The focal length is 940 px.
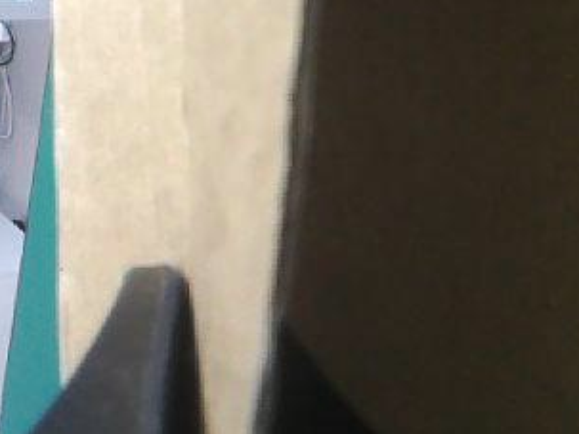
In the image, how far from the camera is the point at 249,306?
0.09m

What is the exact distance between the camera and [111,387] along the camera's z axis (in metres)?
0.09

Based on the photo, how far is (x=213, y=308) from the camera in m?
0.10

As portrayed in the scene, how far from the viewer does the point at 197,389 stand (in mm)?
102
